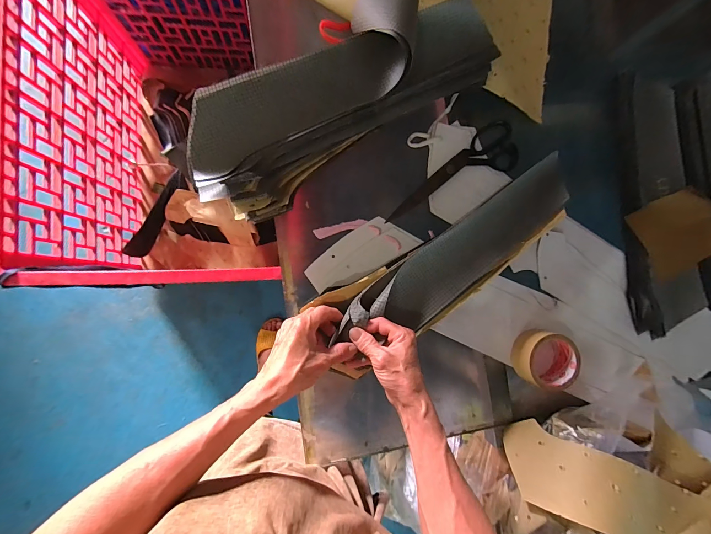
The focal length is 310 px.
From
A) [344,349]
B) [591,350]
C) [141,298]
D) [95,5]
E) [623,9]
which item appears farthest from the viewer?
[623,9]

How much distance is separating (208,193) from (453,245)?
1.174 ft

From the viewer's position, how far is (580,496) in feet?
1.351

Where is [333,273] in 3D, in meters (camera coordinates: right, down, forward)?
(-0.036, 0.010, 0.497)

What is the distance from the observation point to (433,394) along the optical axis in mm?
539

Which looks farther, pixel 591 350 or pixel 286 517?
pixel 591 350

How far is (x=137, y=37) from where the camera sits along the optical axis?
922 millimetres

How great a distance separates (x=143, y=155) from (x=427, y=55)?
0.986 metres

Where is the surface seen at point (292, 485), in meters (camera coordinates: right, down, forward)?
(-0.066, 0.229, 0.324)

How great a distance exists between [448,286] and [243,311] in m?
0.845

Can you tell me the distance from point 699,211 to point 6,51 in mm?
1309

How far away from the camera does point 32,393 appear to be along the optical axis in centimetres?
99.6

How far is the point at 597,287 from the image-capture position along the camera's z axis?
1.839ft

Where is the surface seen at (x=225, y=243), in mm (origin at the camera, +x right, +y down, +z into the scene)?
(-422, -78, 1003)

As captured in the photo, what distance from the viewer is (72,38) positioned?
0.737 m

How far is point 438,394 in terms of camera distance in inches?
21.19

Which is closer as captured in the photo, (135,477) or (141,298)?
(135,477)

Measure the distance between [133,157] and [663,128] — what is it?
1.336 m

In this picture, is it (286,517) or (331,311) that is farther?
(331,311)

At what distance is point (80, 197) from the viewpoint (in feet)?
2.523

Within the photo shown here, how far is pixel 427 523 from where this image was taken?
329 millimetres

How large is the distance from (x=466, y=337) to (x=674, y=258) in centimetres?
39.0

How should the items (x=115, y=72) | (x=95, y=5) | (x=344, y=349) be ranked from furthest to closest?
(x=115, y=72) → (x=95, y=5) → (x=344, y=349)
